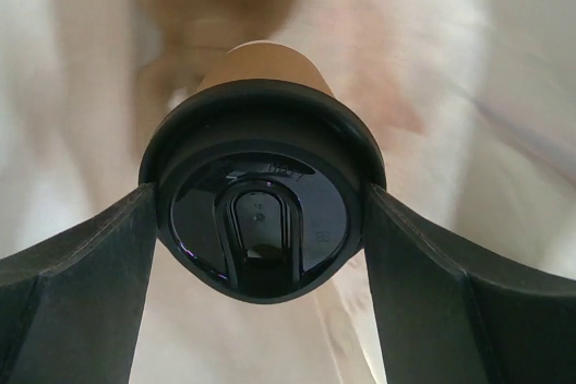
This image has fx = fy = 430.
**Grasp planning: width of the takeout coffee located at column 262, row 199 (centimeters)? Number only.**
7.8

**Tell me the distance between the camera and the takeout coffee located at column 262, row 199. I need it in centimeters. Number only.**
13.9

